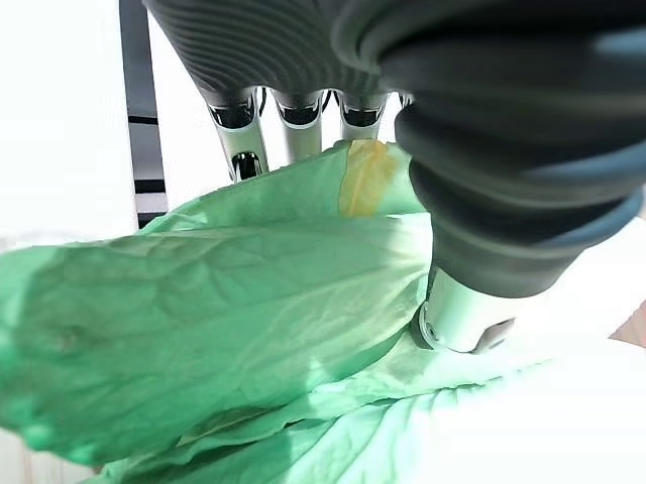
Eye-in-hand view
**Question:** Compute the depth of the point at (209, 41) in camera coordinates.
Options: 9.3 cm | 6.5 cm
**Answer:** 6.5 cm

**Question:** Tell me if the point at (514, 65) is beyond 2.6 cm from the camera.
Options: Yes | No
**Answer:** Yes

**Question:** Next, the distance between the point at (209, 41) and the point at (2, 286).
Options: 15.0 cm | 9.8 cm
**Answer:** 9.8 cm

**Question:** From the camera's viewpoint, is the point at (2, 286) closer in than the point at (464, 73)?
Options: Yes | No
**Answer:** No

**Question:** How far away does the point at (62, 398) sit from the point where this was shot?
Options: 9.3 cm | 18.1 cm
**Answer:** 9.3 cm

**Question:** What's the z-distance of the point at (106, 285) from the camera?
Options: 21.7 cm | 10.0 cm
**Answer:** 10.0 cm

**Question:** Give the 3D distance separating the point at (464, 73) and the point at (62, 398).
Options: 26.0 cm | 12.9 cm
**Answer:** 12.9 cm

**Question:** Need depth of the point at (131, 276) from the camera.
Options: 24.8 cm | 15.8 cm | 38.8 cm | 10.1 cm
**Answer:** 10.1 cm

